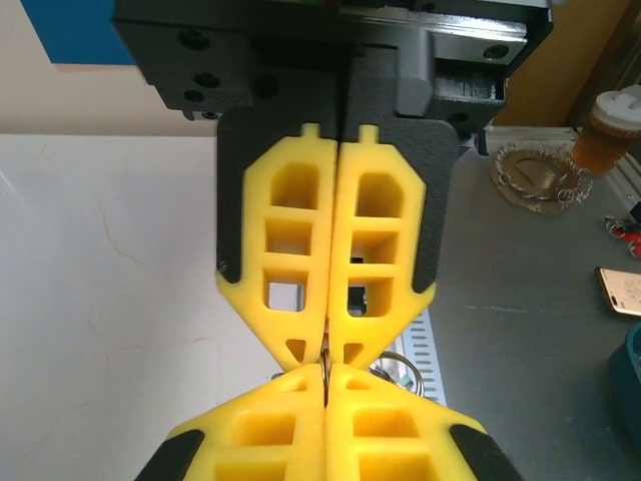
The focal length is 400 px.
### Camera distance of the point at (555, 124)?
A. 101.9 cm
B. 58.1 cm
A

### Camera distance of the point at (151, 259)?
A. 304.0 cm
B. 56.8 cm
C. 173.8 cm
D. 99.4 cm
B

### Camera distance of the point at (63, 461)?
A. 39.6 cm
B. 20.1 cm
A

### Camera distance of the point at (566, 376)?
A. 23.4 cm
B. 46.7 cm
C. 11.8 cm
B

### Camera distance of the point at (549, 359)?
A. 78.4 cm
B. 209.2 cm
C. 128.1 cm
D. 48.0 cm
D

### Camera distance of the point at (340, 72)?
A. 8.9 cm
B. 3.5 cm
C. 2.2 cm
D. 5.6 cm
A

